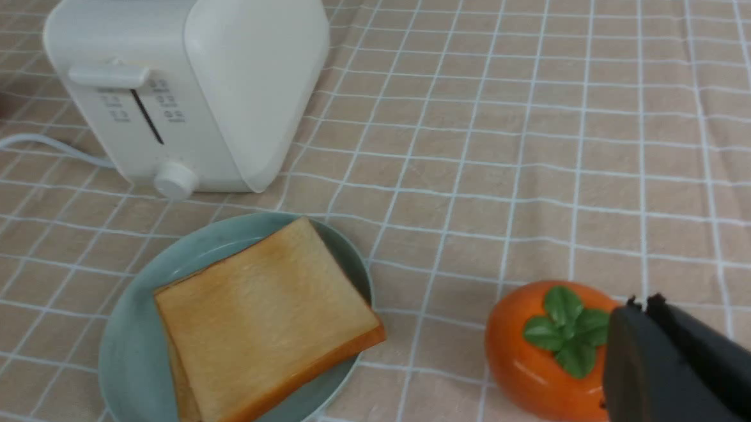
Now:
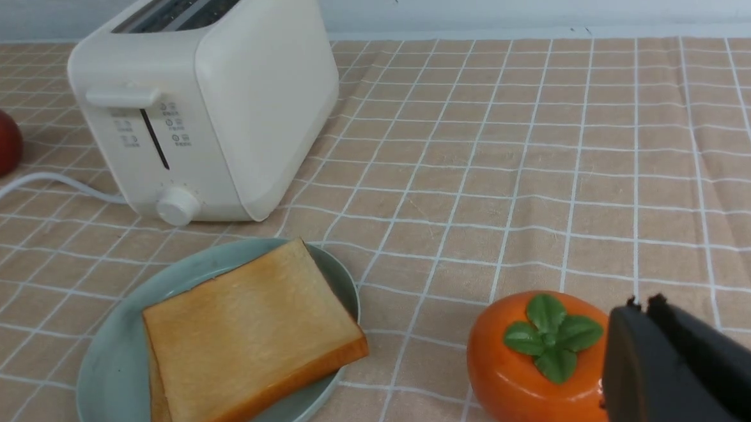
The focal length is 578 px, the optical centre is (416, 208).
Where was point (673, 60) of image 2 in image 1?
[677, 9]
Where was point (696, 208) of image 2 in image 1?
[702, 179]
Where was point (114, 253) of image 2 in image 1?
[113, 224]
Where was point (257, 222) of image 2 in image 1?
[258, 193]
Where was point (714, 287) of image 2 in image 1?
[721, 264]
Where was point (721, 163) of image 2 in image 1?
[726, 129]
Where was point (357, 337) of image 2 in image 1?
[375, 325]
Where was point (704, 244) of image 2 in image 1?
[710, 217]
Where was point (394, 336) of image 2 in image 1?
[408, 315]
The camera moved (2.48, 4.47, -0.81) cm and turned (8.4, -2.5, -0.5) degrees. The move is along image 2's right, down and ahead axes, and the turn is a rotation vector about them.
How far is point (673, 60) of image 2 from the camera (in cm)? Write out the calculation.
Match in image 1: (677, 9)
Lens distortion: small
Without the rotation = (677, 9) rotated by (-8.4, 2.5, 0.5) degrees = (699, 99)
Disparity in y = 99 - 60 = 39 px
Pixels from centre = 99 - 208 = -109 px
Depth = (focal length * move down - pixels from centre * move ahead) / disparity = (578 * 4.47 - (-109) * (-0.81)) / 39 = (2583.66 - 88.29) / 39 = 2495.37 / 39 = 64.0 cm
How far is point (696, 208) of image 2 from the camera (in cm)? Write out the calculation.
Match in image 1: (702, 179)
Lens distortion: small
Without the rotation = (702, 179) rotated by (-8.4, 2.5, 0.5) degrees = (735, 267)
Disparity in y = 267 - 208 = 59 px
Pixels from centre = 267 - 208 = 59 px
Depth = (focal length * move down - pixels from centre * move ahead) / disparity = (578 * 4.47 - 59 * (-0.81)) / 59 = (2583.66 - (-47.79)) / 59 = 2631.45 / 59 = 44.6 cm
